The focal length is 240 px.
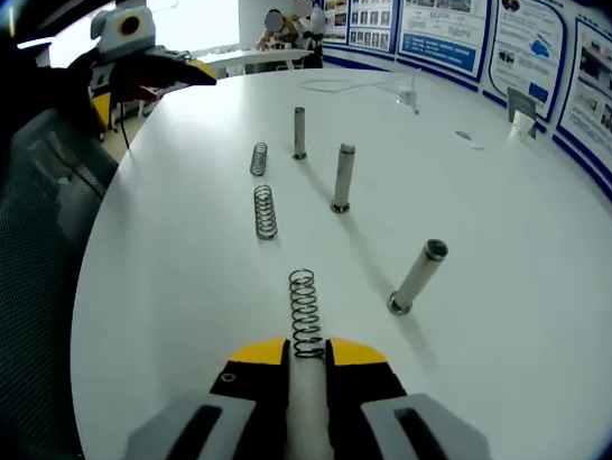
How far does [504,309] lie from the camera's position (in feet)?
0.414

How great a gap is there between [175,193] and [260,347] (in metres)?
0.184

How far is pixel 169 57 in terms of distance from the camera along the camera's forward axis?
177mm

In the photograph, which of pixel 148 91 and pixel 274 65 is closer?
pixel 148 91

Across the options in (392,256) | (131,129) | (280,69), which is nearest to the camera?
(392,256)

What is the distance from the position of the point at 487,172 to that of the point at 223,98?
21.64 inches

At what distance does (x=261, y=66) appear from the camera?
2.193 m

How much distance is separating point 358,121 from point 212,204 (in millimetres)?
269

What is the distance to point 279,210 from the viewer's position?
7.75 inches

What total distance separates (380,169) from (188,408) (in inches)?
10.11

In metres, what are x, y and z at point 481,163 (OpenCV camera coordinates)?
(0.272, -0.104, 0.283)

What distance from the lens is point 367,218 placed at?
0.627 feet

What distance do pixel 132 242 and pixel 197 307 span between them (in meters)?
0.099

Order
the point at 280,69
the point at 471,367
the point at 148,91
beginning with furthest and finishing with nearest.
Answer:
the point at 280,69
the point at 148,91
the point at 471,367

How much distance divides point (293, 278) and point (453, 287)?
4.54 inches

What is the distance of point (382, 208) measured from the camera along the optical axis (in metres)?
0.201

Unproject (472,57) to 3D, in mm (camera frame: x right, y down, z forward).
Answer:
(1487, -1545, 1284)

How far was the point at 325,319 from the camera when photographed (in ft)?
0.434

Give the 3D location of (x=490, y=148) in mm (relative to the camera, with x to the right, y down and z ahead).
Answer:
(356, -157, 335)

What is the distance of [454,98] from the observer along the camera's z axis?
0.641 meters

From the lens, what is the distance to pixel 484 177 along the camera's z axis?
0.828 ft

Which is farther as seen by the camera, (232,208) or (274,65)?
(274,65)

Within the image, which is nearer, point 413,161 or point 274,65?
point 413,161
